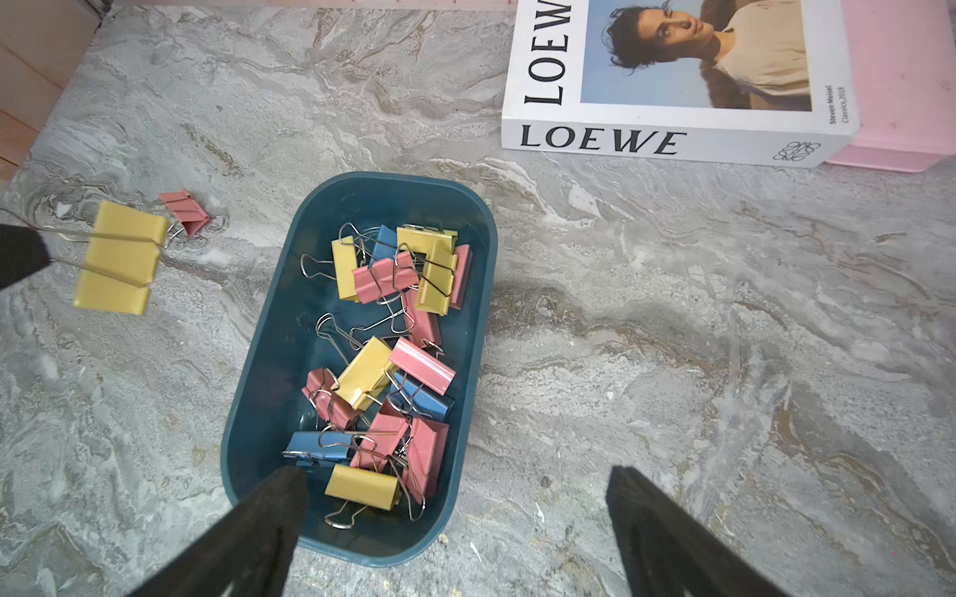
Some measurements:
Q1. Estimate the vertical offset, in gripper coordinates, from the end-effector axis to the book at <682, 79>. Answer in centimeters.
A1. 11.4 centimeters up

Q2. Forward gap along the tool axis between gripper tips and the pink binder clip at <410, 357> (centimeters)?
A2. 14.8 centimeters

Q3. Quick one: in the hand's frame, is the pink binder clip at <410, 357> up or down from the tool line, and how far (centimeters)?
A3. 6.8 centimeters down

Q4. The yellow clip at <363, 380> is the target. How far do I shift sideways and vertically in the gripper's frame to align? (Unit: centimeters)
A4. 7.7 centimeters left, then 8.7 centimeters down

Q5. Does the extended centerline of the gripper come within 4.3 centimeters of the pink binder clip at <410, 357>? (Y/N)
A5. N

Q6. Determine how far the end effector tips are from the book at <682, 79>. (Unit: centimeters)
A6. 35.0 centimeters

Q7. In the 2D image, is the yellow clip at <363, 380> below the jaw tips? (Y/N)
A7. N

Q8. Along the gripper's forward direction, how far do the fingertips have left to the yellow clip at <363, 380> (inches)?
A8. 5.7 inches

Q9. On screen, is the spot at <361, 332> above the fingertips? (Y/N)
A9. Y

